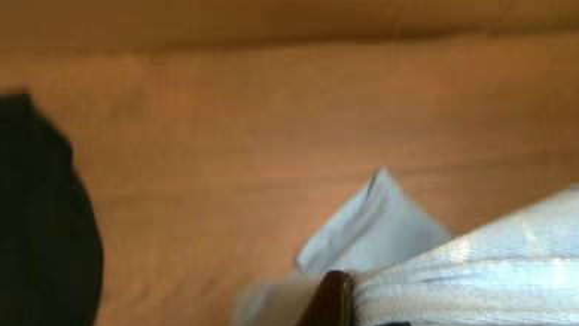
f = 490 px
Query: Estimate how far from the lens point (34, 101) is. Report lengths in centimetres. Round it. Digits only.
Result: 53
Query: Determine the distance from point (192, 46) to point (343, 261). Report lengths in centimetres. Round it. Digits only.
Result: 29
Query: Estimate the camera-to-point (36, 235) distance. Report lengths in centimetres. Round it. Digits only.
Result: 48
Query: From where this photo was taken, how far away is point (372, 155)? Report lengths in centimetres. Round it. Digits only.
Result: 53
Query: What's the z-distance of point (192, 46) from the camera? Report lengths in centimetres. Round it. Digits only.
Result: 56
